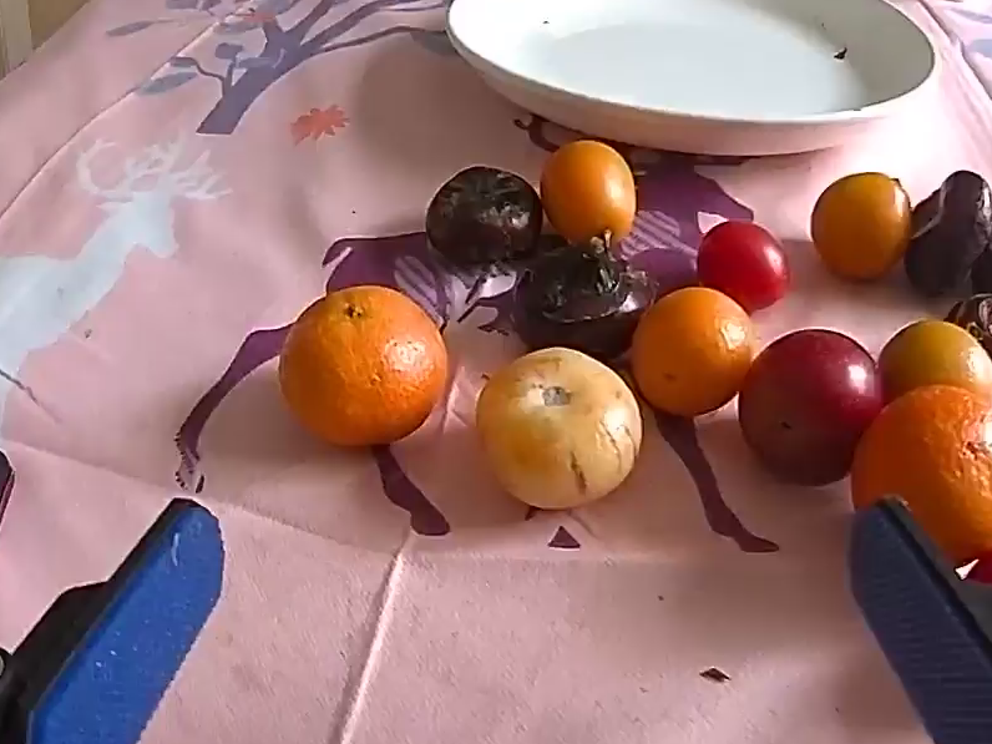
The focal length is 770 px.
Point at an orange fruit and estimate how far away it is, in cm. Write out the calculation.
Position in the image: (360, 354)
Edge pixels: (279, 365), (448, 365)
Apparent span = 448 - 279 = 169 px
Physical span ~ 4.6 cm
Depth = focal length * physical span / apparent span = 770 * 4.6 / 169 = 21.0 cm
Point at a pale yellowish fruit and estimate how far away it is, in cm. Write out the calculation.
Position in the image: (555, 416)
Edge pixels: (533, 352), (588, 503)
Apparent span = sqrt((588 - 533)**2 + (503 - 352)**2) = 161 px
Physical span ~ 4.1 cm
Depth = focal length * physical span / apparent span = 770 * 4.1 / 161 = 19.6 cm
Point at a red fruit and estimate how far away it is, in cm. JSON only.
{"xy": [810, 399], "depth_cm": 18.0}
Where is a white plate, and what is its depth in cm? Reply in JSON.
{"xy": [693, 50], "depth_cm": 40.0}
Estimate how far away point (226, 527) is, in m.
0.193
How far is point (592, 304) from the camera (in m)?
0.226
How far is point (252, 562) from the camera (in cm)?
18.4
